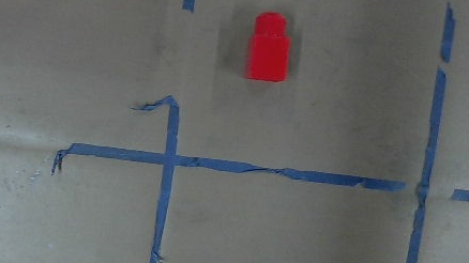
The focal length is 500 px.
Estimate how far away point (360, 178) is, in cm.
46.0
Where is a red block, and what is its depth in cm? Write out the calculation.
Pixel: (270, 45)
Edge pixels: (266, 80), (272, 12)
Apparent size = √((272 − 266)² + (80 − 12)²) = 68 px
Physical size ≈ 6.0 cm
Distance = focal length × physical size / apparent size = 500 × 6.0 / 68 = 44.1 cm
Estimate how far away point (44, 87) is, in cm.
44.5
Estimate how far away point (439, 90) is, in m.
0.456
